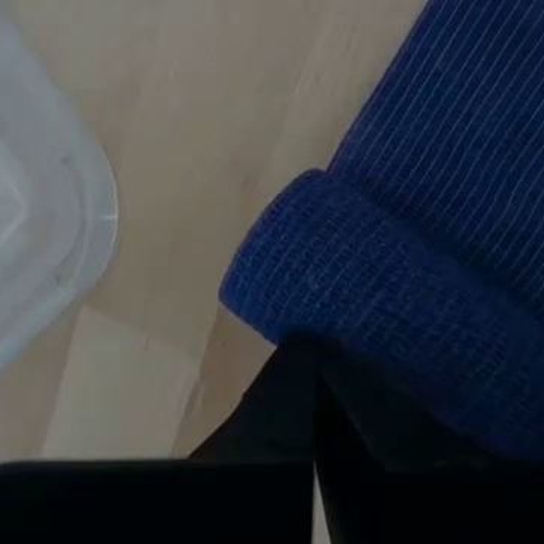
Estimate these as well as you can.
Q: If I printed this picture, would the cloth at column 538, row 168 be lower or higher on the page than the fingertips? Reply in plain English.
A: In the picture, the cloth at column 538, row 168 appears higher than the fingertips.
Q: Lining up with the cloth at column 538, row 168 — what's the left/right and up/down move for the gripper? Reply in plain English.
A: To point right at the cloth at column 538, row 168, I need to shift 4.6 cm right and 4.2 cm up.
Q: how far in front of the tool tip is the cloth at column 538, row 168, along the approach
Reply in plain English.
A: Depth-wise, along the approach, the cloth at column 538, row 168 lies in front of the fingers by 0.7 cm.
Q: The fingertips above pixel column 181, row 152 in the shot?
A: No.
